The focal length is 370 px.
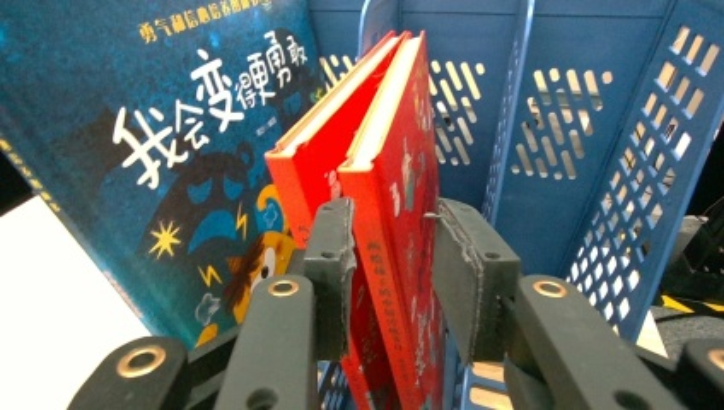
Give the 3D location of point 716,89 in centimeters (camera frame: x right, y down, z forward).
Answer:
(15.6, -5.1, 16.2)

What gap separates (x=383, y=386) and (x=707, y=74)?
224 millimetres

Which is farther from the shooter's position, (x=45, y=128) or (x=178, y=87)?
(x=178, y=87)

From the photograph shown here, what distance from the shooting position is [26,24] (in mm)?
115

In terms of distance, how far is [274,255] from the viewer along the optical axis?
24.8 cm

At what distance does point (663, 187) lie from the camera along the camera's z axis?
0.642 ft

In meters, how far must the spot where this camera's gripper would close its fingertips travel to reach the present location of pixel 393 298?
0.040

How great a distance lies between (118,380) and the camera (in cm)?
5.1

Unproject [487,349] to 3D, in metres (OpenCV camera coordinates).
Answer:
(0.027, 0.031, 0.079)

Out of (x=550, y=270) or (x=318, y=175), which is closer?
(x=318, y=175)

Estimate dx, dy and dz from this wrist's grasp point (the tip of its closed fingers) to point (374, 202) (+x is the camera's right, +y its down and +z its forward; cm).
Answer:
(-0.5, -0.7, -1.1)

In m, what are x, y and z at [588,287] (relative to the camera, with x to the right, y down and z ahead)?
(0.173, 0.063, 0.280)

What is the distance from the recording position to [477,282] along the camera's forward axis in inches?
2.93

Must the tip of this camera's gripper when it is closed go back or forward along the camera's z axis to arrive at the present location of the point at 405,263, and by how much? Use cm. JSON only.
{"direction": "forward", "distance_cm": 3.6}

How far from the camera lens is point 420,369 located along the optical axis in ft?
0.595

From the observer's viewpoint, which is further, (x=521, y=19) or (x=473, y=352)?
(x=521, y=19)

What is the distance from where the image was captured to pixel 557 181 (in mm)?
297

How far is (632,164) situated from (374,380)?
0.722ft

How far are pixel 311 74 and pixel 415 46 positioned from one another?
0.329 feet

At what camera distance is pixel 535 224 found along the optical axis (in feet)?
1.072

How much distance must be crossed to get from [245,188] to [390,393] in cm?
14.9

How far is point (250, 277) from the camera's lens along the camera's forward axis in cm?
22.5

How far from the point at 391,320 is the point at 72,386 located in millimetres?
330

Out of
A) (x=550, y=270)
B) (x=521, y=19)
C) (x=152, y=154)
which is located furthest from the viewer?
(x=550, y=270)

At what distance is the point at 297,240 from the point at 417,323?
82mm

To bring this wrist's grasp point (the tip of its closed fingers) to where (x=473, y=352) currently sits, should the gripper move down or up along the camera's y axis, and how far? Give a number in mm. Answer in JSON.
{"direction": "down", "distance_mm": 25}

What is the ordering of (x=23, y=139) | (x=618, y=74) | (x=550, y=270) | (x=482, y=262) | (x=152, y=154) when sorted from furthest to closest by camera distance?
(x=550, y=270)
(x=618, y=74)
(x=152, y=154)
(x=23, y=139)
(x=482, y=262)
